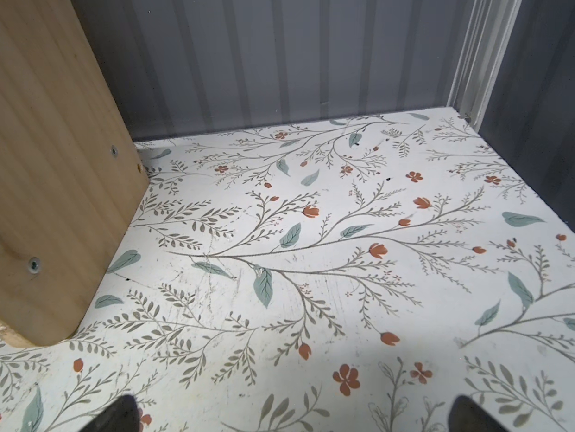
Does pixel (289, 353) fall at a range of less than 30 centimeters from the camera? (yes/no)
yes
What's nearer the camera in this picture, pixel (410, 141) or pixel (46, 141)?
pixel (46, 141)
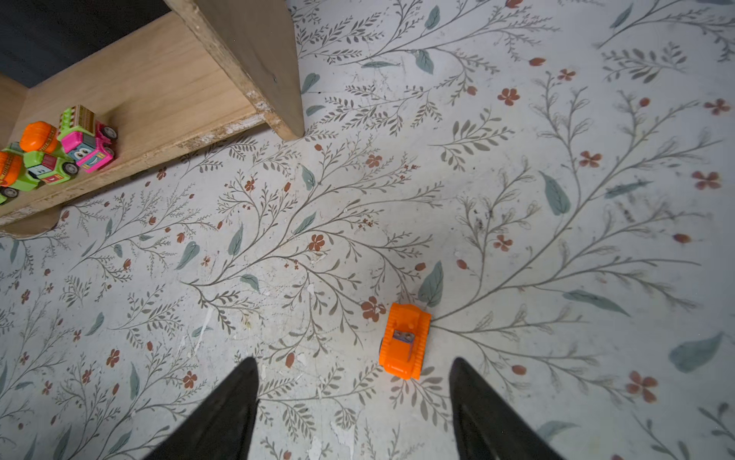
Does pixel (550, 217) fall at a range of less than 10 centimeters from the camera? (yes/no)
no
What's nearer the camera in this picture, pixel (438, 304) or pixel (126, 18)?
pixel (438, 304)
